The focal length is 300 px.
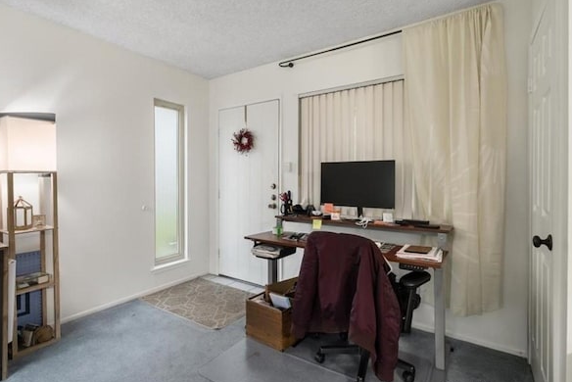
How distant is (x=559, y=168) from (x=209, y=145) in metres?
3.74

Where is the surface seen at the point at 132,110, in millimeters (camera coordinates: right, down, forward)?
(-1711, -905, 3318)

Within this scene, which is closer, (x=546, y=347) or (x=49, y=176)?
(x=546, y=347)

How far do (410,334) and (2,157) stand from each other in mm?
3665

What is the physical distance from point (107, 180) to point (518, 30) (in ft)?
12.8

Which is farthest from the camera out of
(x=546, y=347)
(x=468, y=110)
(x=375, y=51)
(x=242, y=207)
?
(x=242, y=207)

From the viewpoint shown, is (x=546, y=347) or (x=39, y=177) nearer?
(x=546, y=347)

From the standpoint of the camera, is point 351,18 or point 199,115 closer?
point 351,18

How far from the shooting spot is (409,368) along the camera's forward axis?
1.97 m

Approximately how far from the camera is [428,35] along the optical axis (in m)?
2.47

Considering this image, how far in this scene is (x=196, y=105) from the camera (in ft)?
13.2

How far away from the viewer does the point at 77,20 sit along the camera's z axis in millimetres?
2652

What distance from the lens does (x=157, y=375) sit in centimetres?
207

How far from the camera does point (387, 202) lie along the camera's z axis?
2.55 m

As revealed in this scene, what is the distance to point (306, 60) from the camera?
3279 millimetres

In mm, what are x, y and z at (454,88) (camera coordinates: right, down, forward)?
(1356, -822, 2353)

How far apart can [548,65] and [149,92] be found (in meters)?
3.59

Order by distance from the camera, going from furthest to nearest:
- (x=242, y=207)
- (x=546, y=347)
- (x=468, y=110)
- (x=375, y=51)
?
1. (x=242, y=207)
2. (x=375, y=51)
3. (x=468, y=110)
4. (x=546, y=347)

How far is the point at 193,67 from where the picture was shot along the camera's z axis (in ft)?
12.2

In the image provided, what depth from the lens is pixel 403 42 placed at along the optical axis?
260cm

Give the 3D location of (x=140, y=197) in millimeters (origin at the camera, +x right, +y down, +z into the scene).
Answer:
(-1676, 72, 3430)

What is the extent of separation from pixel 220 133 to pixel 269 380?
9.99ft

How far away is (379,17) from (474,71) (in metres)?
0.91
